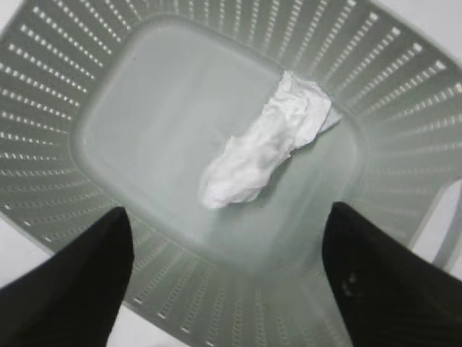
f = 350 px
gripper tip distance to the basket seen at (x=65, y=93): 15.3 cm
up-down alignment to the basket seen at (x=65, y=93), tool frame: 2.1 cm up
